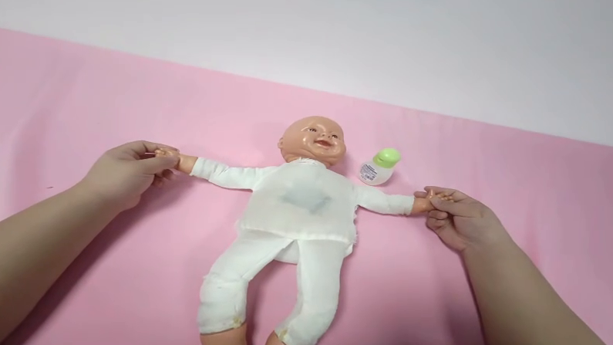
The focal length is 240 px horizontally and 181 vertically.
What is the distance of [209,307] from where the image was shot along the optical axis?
22.8 centimetres

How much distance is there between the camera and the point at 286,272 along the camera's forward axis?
306mm

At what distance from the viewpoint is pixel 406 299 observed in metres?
0.312

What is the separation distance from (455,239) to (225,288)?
1.148 ft

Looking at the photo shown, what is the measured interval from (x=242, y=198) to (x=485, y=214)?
0.366 meters

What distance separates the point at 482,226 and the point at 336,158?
247 mm

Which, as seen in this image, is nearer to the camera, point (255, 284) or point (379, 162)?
point (255, 284)

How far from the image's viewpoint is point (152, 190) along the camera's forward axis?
14.58 inches

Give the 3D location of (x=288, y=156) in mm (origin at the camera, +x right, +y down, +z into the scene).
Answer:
(-32, -36, 421)

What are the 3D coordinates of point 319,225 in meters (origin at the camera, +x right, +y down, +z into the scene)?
(0.018, 0.091, 0.308)

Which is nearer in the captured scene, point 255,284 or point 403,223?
point 255,284

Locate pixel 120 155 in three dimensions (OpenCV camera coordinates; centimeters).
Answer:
(-24.7, -2.9, 32.1)

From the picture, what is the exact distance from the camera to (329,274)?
0.269 meters

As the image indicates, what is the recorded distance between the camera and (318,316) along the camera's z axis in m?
0.233

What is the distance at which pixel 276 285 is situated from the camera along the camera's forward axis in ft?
0.965

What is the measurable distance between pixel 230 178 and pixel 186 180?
0.073 m

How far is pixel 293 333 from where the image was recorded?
22.3 cm

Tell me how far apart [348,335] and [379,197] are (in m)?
0.254

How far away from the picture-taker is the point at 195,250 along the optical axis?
0.316m

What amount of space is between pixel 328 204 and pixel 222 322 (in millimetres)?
213
